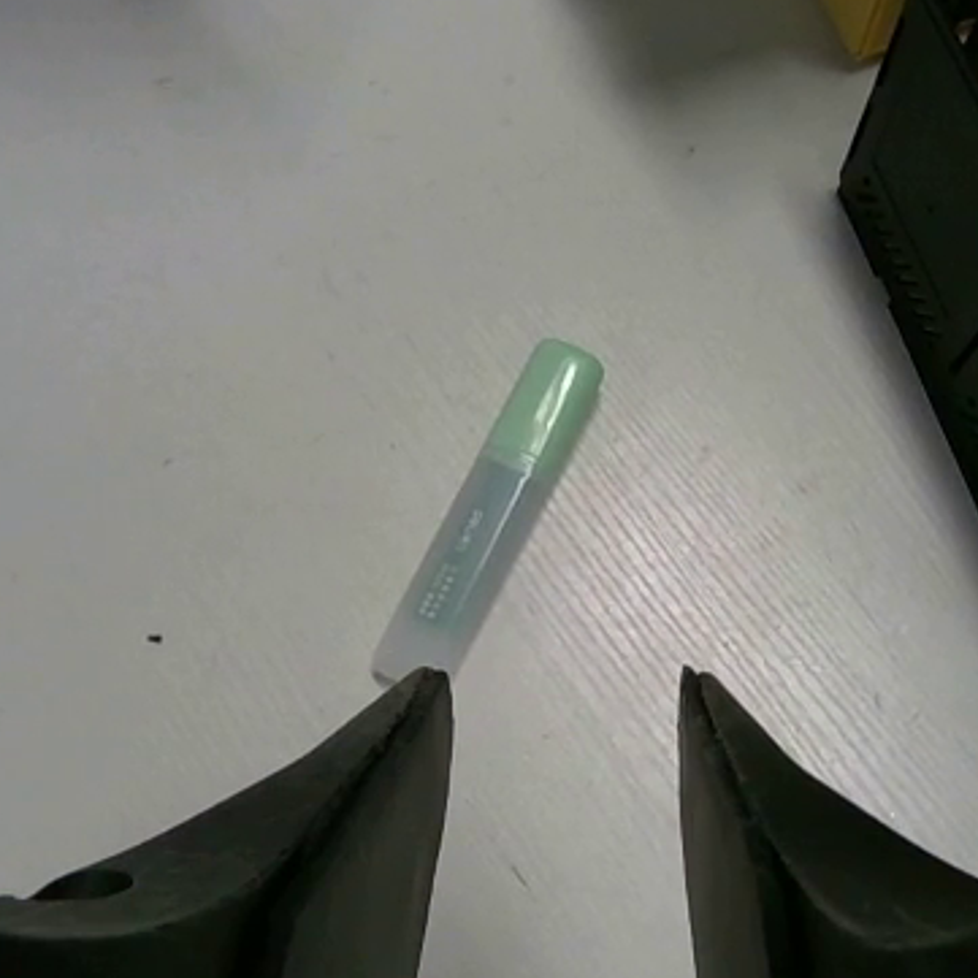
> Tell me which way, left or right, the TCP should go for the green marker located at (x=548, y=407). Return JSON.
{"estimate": "left"}
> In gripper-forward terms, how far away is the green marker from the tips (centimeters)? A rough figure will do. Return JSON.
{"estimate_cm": 17}
